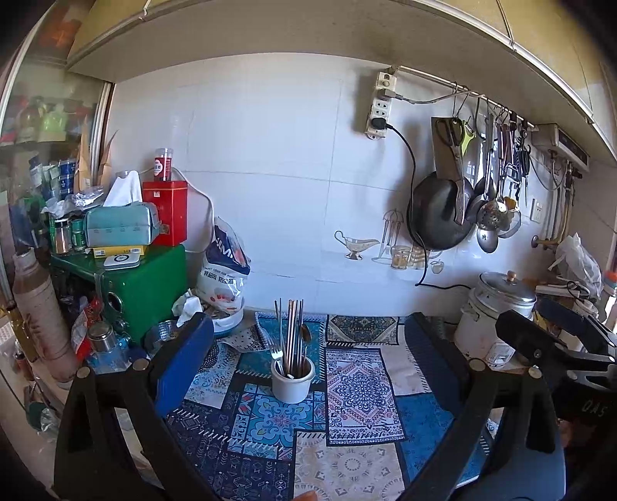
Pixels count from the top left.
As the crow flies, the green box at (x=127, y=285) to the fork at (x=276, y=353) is 0.36 m.
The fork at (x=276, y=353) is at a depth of 0.47 m.
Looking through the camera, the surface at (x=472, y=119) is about 0.53 m away.
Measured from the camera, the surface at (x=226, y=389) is 0.46 m away.
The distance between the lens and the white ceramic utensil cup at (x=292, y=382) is 0.42 m.
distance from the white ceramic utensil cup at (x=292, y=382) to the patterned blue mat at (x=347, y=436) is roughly 0.17 m
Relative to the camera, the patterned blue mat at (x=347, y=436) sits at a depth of 0.37 m.
